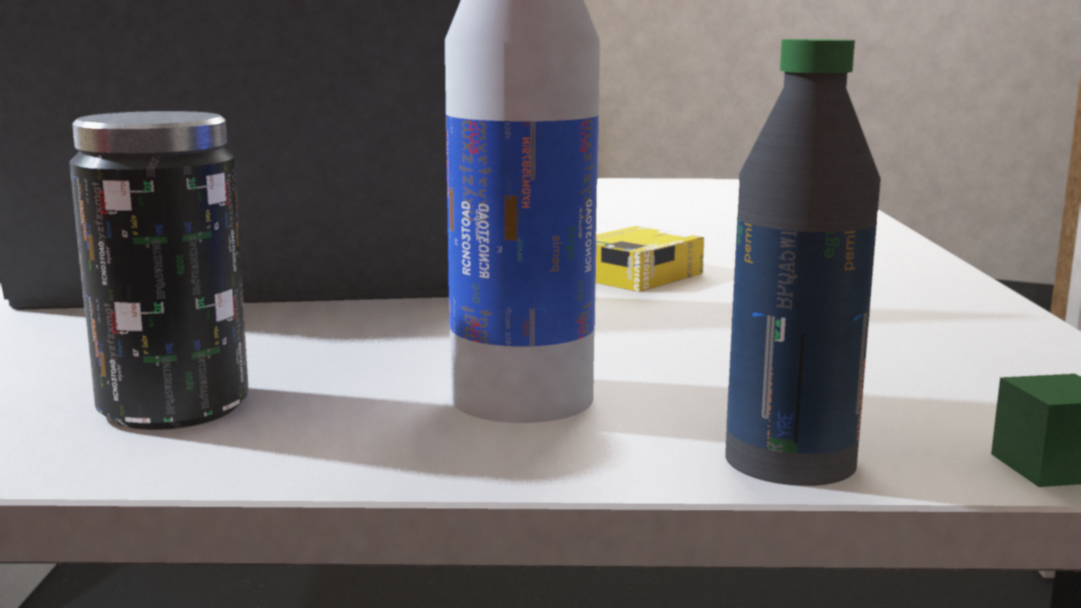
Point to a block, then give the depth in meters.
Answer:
[1040, 427], 0.485 meters

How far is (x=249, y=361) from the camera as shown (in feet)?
2.155

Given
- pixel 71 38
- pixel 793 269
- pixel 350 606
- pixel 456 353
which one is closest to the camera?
pixel 793 269

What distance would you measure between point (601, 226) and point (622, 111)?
3.232 m

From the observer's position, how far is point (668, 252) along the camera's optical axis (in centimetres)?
84.0

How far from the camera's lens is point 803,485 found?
1.598 ft

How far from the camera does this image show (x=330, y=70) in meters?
0.720

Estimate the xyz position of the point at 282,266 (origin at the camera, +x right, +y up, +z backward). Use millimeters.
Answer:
(-179, 26, -776)

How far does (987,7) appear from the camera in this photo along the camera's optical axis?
364.4 centimetres

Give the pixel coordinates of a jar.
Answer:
(160, 267)

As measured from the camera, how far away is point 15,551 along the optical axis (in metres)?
0.475

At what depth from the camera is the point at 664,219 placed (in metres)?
1.108

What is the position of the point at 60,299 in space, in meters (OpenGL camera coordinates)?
(-0.329, 0.003, -0.766)

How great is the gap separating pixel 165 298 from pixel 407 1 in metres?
0.277

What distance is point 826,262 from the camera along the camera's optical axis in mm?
462

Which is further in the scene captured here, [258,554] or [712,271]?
[712,271]

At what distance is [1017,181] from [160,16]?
3552 millimetres

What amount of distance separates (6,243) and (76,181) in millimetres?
259

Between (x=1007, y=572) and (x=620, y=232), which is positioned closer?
(x=620, y=232)
